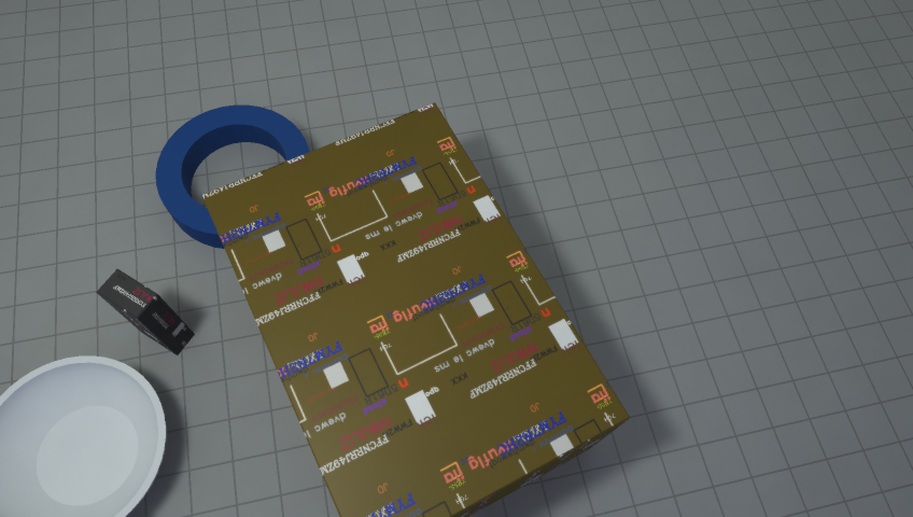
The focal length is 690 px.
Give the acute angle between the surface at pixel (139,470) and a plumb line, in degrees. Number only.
48
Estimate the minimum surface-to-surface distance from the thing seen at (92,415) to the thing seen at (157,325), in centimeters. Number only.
2.3
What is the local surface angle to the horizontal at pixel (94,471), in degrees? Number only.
0
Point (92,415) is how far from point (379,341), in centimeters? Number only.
21.3
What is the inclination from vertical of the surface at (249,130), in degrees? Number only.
1
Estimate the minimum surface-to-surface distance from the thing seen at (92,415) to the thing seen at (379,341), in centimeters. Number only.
7.5
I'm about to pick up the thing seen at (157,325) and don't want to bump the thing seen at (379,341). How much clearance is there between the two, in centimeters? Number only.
4.7
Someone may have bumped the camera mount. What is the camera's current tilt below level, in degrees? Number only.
65
